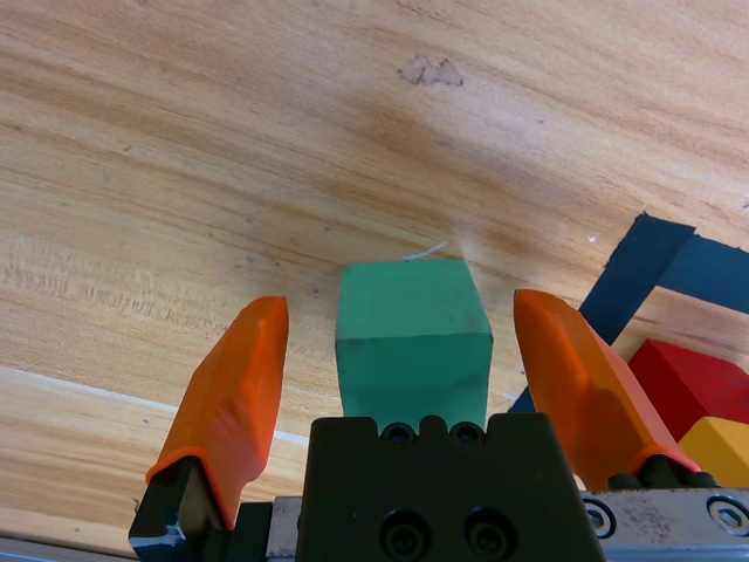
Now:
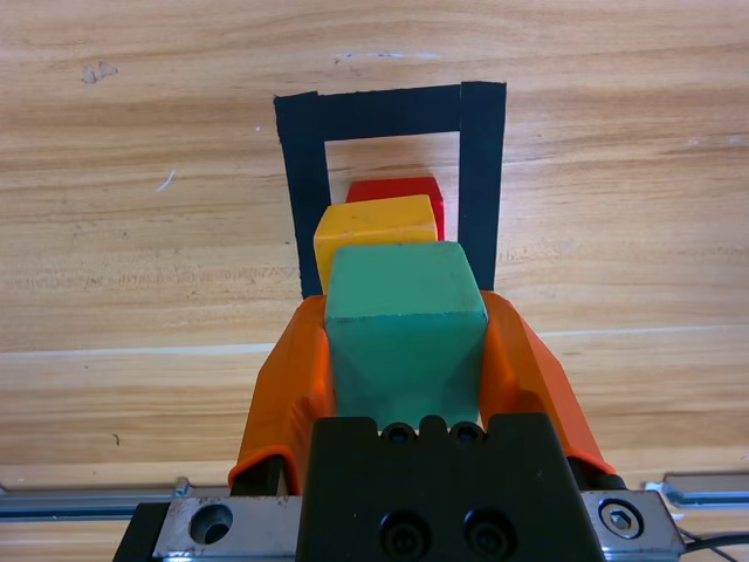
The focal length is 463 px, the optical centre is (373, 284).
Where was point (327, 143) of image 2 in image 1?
[657, 288]
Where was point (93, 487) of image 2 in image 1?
[63, 543]
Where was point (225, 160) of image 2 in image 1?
[521, 259]
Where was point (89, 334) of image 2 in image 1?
[175, 386]
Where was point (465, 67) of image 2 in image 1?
out of view
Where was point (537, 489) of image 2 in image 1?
on the gripper
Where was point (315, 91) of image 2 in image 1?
[693, 227]
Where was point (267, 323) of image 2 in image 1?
hidden
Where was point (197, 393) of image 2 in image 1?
[283, 486]
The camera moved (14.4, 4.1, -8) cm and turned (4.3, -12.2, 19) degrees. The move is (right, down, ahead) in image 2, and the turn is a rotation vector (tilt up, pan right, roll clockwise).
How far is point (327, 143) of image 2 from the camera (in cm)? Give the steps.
Match in image 1: (657, 288)
Lens distortion: small
Corrected for the turn = (657, 288) rotated by (-4.3, 12.2, -19) degrees = (800, 199)
Disparity in x = 800 - 327 = 473 px
Pixels from centre = 800 - 373 = 427 px
Depth = (focal length * move right - pixels from centre * move ahead) / disparity = (463 * 14.4 - 427 * (-8)) / 473 = (6667.2 - (-3416)) / 473 = 10083.2 / 473 = 21.3 cm
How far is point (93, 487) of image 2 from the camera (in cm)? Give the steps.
Match in image 1: (63, 543)
Lens distortion: small
Corrected for the turn = (63, 543) rotated by (-4.3, 12.2, -19) degrees = (274, 633)
Disparity in x = 274 - 93 = 181 px
Pixels from centre = 274 - 373 = -99 px
Depth = (focal length * move right - pixels from centre * move ahead) / disparity = (463 * 14.4 - (-99) * (-8)) / 181 = (6667.2 - 792) / 181 = 5875.2 / 181 = 32.5 cm
